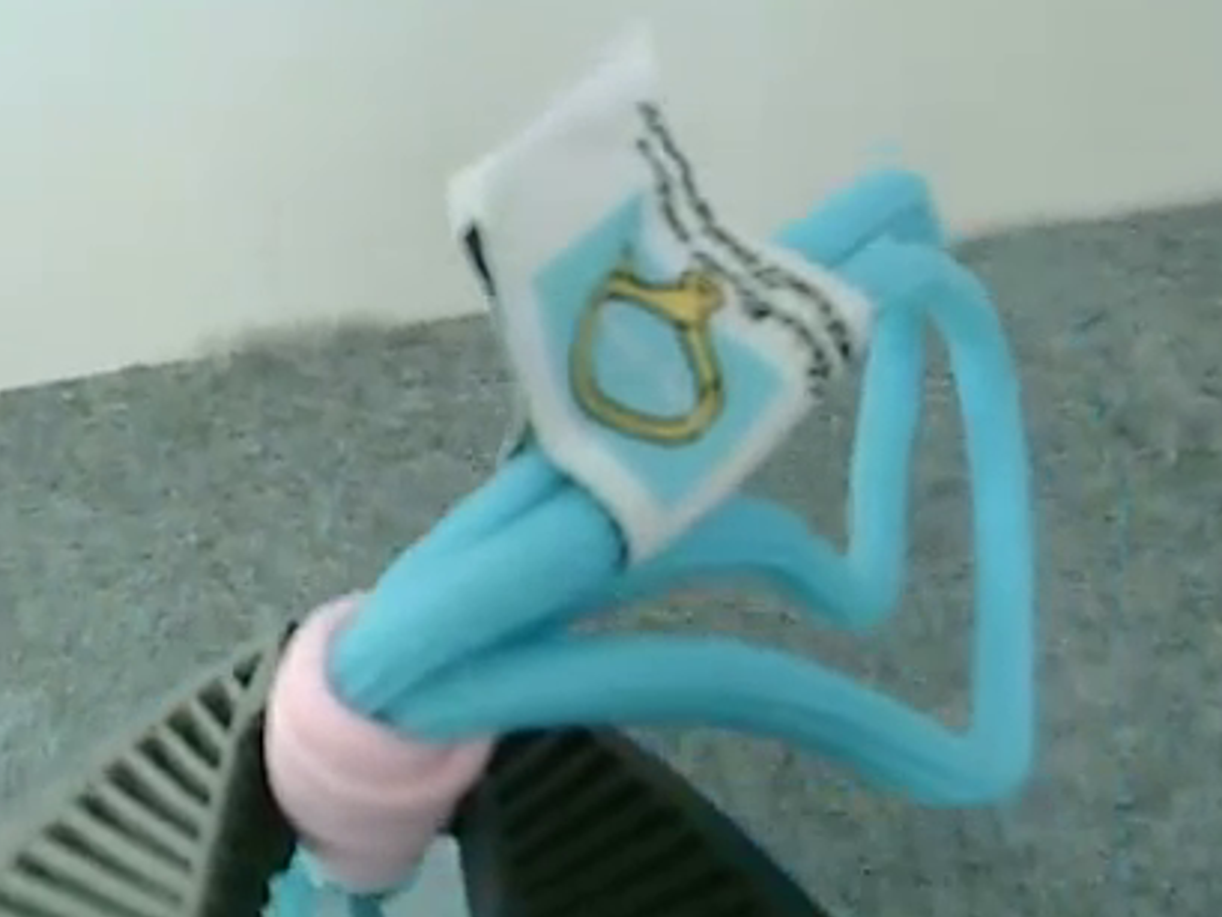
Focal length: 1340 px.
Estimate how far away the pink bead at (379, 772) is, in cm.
10.9
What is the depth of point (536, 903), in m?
0.095
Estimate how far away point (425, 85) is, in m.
0.384
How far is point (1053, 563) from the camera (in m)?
0.359
